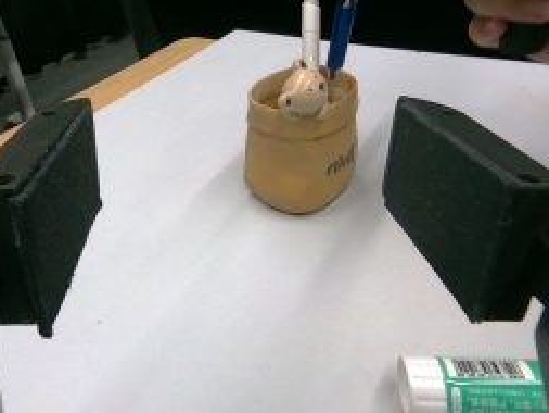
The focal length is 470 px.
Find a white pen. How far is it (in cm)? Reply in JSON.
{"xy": [313, 14], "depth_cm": 33.7}
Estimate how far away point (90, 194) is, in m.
0.105
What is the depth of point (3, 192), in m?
0.072
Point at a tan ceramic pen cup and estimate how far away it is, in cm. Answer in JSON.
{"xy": [300, 153], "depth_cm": 30.1}
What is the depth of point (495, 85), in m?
0.448
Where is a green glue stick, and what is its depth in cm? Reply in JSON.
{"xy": [448, 385], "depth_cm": 19.0}
